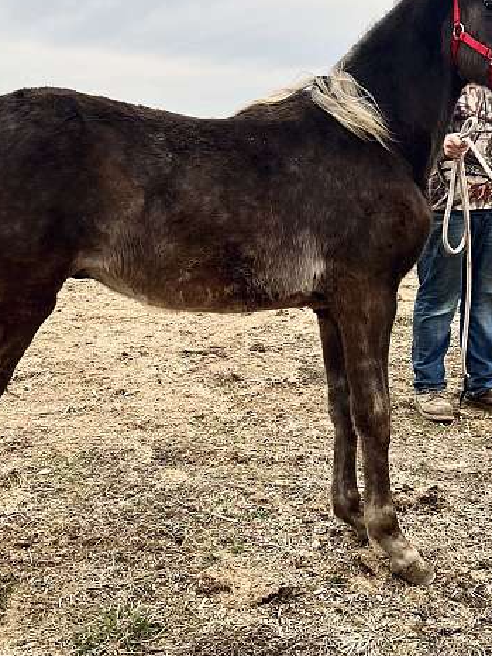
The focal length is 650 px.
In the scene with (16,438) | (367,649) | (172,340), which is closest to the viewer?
(367,649)

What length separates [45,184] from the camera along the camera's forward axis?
2769mm

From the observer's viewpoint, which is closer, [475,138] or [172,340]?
[475,138]

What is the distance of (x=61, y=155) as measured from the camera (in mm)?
2794

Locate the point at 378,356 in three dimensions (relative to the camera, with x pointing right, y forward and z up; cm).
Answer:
(66, 329, -14)

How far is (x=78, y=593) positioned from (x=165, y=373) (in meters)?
2.90

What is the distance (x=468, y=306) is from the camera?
511cm

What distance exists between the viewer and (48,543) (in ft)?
11.5

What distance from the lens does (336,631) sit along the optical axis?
288 centimetres

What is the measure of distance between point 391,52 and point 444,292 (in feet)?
7.37

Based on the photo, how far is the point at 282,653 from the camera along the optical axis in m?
2.74

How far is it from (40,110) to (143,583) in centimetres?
226

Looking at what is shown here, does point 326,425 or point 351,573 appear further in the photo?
point 326,425

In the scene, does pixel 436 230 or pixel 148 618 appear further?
pixel 436 230

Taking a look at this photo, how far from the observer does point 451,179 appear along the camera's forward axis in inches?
187

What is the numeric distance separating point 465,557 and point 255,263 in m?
1.83

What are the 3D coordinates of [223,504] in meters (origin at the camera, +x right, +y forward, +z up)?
(-0.13, 3.87, -1.02)

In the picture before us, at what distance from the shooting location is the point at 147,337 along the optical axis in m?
6.94

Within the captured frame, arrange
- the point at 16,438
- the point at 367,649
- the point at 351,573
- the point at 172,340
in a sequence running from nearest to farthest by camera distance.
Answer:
the point at 367,649 → the point at 351,573 → the point at 16,438 → the point at 172,340

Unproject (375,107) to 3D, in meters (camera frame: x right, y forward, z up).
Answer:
(0.66, 3.25, 1.13)

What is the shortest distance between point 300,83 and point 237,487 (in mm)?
2393

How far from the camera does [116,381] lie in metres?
5.69

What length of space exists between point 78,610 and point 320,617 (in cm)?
108
